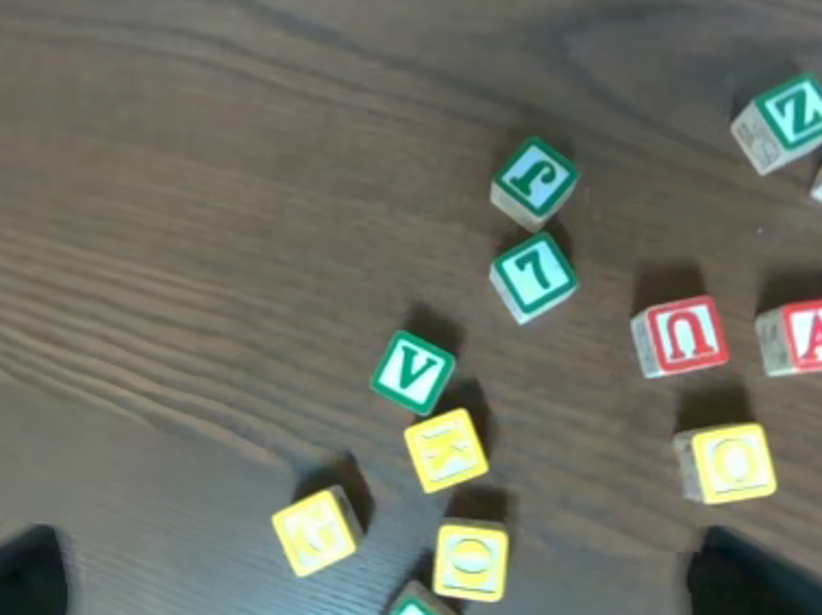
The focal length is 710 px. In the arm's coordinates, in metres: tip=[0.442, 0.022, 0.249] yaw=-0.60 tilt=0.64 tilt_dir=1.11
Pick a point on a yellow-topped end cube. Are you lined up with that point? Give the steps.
Yellow-topped end cube: pixel (470, 544)
Spot straight below the gripper: (421, 484)
Error right in the image ~ 0.021 m
Error up in the image ~ -0.026 m
Image right, in the arm's axes = (cos(yaw), sin(yaw)) = (cos(-0.60), sin(-0.60)) = (0.825, -0.565)
Image up, in the arm's axes = (-sin(yaw), cos(yaw)) = (0.565, 0.825)
Move = error right * image right + error up * image up = 0.021 * (0.825, -0.565) + (-0.026) * (0.565, 0.825) = (0.003, -0.033) m
Target = tip + move = (0.442, 0.022) + (0.003, -0.033) = (0.445, -0.011) m
Length of the move = sqrt(0.003**2 + (-0.033)**2) = 0.033 m
Lined up (within 0.02 m)? 0.033 >= 0.02, so no
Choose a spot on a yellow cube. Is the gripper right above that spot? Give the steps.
Yellow cube: pixel (442, 437)
Spot straight below the gripper: (421, 484)
Error right in the image ~ 0.009 m
Error up in the image ~ 0.020 m
Image right, in the arm's axes = (cos(yaw), sin(yaw)) = (cos(-0.60), sin(-0.60)) = (0.825, -0.565)
Image up, in the arm's axes = (-sin(yaw), cos(yaw)) = (0.565, 0.825)
Move = error right * image right + error up * image up = 0.009 * (0.825, -0.565) + 0.020 * (0.565, 0.825) = (0.019, 0.011) m
Target = tip + move = (0.442, 0.022) + (0.019, 0.011) = (0.461, 0.033) m
Length of the move = sqrt(0.019**2 + 0.011**2) = 0.022 m
Lined up (within 0.02 m)? 0.022 >= 0.02, so no
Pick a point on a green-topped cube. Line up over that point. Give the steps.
Green-topped cube: pixel (533, 281)
Spot straight below the gripper: (421, 484)
Error right in the image ~ 0.052 m
Error up in the image ~ 0.091 m
Image right, in the arm's axes = (cos(yaw), sin(yaw)) = (cos(-0.60), sin(-0.60)) = (0.825, -0.565)
Image up, in the arm's axes = (-sin(yaw), cos(yaw)) = (0.565, 0.825)
Move = error right * image right + error up * image up = 0.052 * (0.825, -0.565) + 0.091 * (0.565, 0.825) = (0.094, 0.046) m
Target = tip + move = (0.442, 0.022) + (0.094, 0.046) = (0.536, 0.068) m
Length of the move = sqrt(0.094**2 + 0.046**2) = 0.105 m
Already lined up (within 0.02 m)? 0.105 >= 0.02, so no
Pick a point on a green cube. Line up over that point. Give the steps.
Green cube: pixel (414, 370)
Spot straight below the gripper: (421, 484)
Error right in the image ~ -0.003 m
Error up in the image ~ 0.050 m
Image right, in the arm's axes = (cos(yaw), sin(yaw)) = (cos(-0.60), sin(-0.60)) = (0.825, -0.565)
Image up, in the arm's axes = (-sin(yaw), cos(yaw)) = (0.565, 0.825)
Move = error right * image right + error up * image up = -0.003 * (0.825, -0.565) + 0.050 * (0.565, 0.825) = (0.026, 0.043) m
Target = tip + move = (0.442, 0.022) + (0.026, 0.043) = (0.468, 0.065) m
Length of the move = sqrt(0.026**2 + 0.043**2) = 0.050 m
Already lined up (within 0.02 m)? 0.050 >= 0.02, so no
